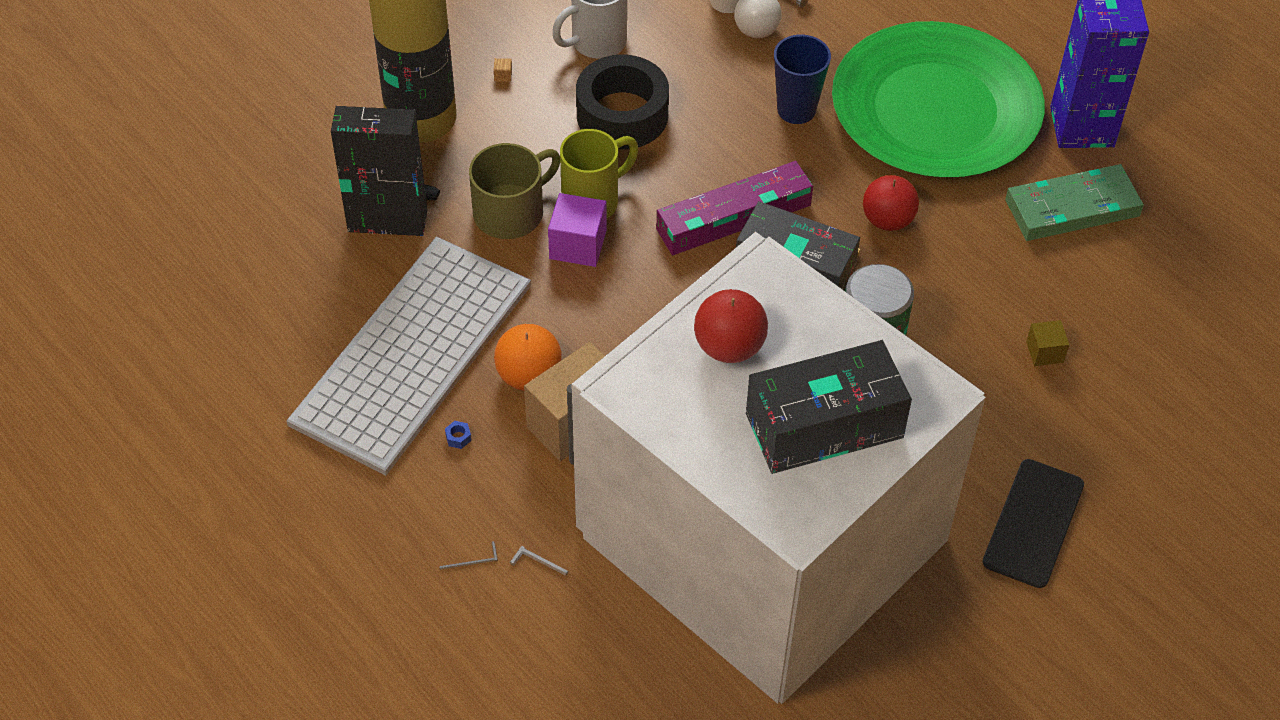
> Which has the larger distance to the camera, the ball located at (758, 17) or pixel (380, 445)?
Between the ball located at (758, 17) and pixel (380, 445), the more distant from the lens is the ball located at (758, 17).
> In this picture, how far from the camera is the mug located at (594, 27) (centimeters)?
The mug located at (594, 27) is at a depth of 249 centimeters.
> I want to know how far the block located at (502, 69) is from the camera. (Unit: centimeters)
Looking through the camera, the block located at (502, 69) is about 249 centimeters away.
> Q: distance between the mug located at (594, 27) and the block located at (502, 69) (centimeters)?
As the crow flies, the mug located at (594, 27) to the block located at (502, 69) is 13 centimeters.
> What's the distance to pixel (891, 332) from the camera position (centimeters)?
Pixel (891, 332) sits 195 centimeters from the camera.
